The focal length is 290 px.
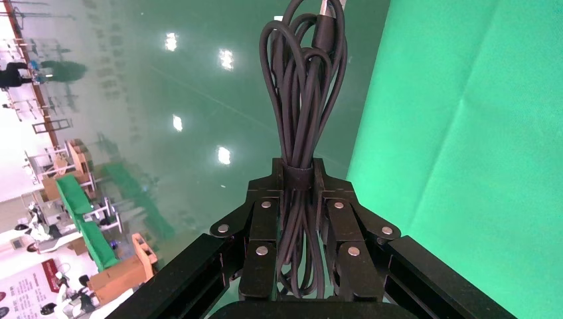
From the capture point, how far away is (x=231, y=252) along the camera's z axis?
0.105 metres

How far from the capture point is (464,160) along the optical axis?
31.8cm

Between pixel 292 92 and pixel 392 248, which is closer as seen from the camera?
pixel 392 248

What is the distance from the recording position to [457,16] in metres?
0.281

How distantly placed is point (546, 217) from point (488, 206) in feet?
0.154

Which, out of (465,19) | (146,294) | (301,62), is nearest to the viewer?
(146,294)

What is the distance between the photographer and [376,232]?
0.108 meters

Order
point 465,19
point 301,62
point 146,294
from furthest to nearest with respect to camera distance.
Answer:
point 465,19
point 301,62
point 146,294

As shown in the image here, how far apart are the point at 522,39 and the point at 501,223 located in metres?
0.186

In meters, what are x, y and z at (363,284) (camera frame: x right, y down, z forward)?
(0.023, 0.035, 0.082)

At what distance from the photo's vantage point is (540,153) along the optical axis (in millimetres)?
269

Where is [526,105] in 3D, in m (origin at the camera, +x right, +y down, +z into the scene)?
(0.226, -0.053, 0.266)

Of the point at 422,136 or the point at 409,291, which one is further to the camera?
the point at 422,136

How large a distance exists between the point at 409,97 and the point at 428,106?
0.91 inches

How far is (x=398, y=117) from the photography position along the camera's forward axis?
35.5 cm

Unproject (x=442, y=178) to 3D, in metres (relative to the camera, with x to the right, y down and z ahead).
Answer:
(0.190, 0.018, 0.340)

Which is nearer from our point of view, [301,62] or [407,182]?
[301,62]

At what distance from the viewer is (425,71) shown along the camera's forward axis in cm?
31.6

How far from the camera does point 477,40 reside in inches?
10.88

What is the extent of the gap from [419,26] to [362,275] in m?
0.310

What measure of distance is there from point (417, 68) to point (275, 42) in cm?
24.5

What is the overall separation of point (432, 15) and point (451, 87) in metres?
0.076

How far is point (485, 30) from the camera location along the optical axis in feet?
0.883
